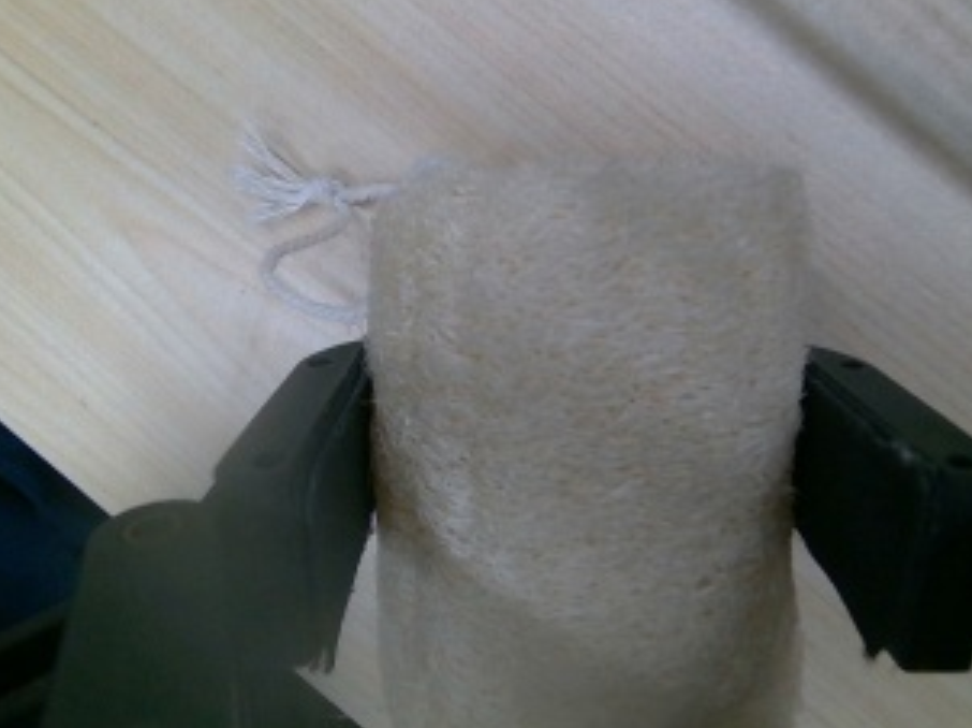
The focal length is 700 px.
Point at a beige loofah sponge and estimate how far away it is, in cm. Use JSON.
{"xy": [584, 446], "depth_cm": 7.9}
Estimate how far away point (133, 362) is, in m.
0.169
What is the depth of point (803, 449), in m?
0.090
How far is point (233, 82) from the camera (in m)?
0.144
